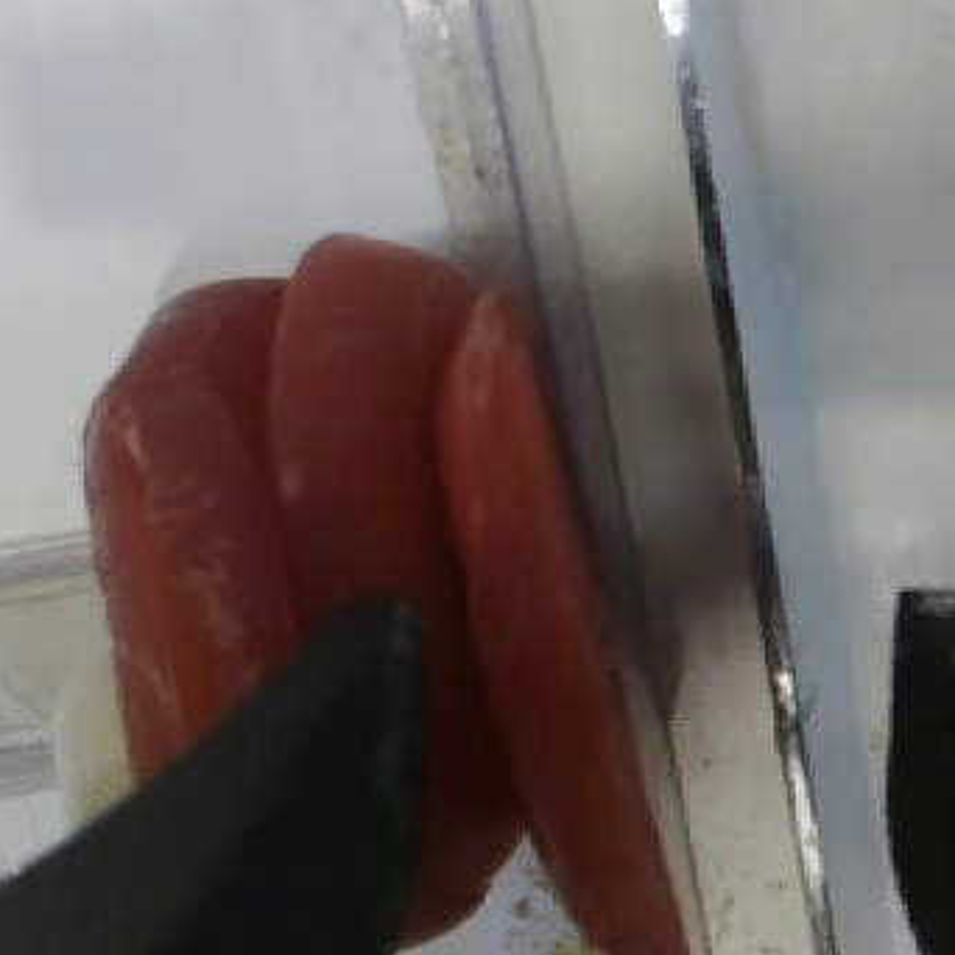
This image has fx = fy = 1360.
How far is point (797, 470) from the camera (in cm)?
18.9
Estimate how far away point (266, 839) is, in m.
0.079
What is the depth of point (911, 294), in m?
0.184
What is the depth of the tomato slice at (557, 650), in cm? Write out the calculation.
True size ≈ 1.2 cm
Edge pixels: (486, 668), (602, 639)
Size in the image = √((602 − 486)² + (668 − 639)²) = 120 px
Depth = focal length × true size ÷ size in the image = 1360 × 1.2 ÷ 120 = 13.6 cm
